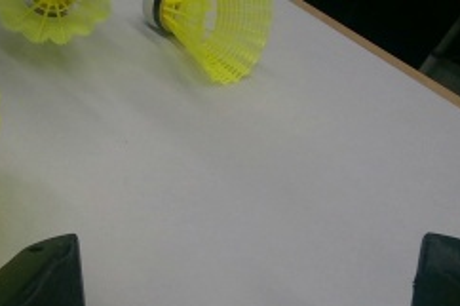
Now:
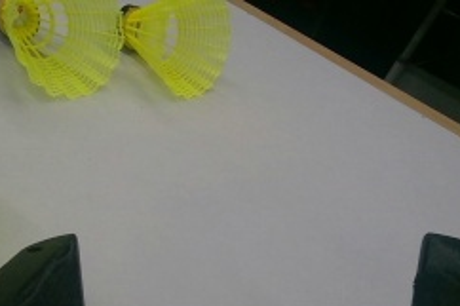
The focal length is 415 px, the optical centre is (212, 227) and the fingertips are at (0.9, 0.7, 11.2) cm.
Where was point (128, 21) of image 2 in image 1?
[166, 3]
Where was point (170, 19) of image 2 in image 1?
[209, 1]
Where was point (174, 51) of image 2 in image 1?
[212, 34]
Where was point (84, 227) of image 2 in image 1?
[119, 211]
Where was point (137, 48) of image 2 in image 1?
[175, 30]
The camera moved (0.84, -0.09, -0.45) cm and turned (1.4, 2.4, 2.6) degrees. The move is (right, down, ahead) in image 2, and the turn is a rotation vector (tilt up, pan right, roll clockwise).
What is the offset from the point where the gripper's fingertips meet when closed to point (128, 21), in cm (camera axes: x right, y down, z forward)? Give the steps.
Same point in image 1: (166, 3)
Lens distortion: small, but the shift is too small to rely on once the turn is undone
Depth ≈ 26.0 cm
Right of the camera = (x - centre x) × depth / focal length = (128 - 212) × 26.0 / 415 = -5.3 cm
Down from the camera = (y - centre y) × depth / focal length = (21 - 227) × 26.0 / 415 = -12.9 cm
From the fingertips = (right, down, depth) - fingertips = (-5.3, -12.9, 26.0) - (0.9, 0.7, 11.2) = (-6.2, -13.6, 14.8) cm
Between the fingers? no
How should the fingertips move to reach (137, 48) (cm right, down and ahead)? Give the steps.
Same point in image 1: (175, 30)
Lens distortion: small
Without the rotation = (175, 30) rotated by (-1.4, -2.4, -2.6) degrees = (149, 44)
Disparity in x = 149 - 137 = 12 px
Pixels from centre = 149 - 212 = -63 px
Depth = (focal length × move right - pixels from centre × move ahead) / disparity = (415 × 0.84 - (-63) × (-0.45)) / 12 = (348.6 - 28.35) / 12 = 320.25 / 12 = 26.7 cm
Right of the camera = (x - centre x) × depth / focal length = (137 - 212) × 26.7 / 415 = -4.8 cm
Down from the camera = (y - centre y) × depth / focal length = (48 - 227) × 26.7 / 415 = -11.5 cm
From the fingertips = (right, down, depth) - fingertips = (-4.8, -11.5, 26.7) - (0.9, 0.7, 11.2) = (-5.7, -12.2, 15.5) cm
Between the fingers? no
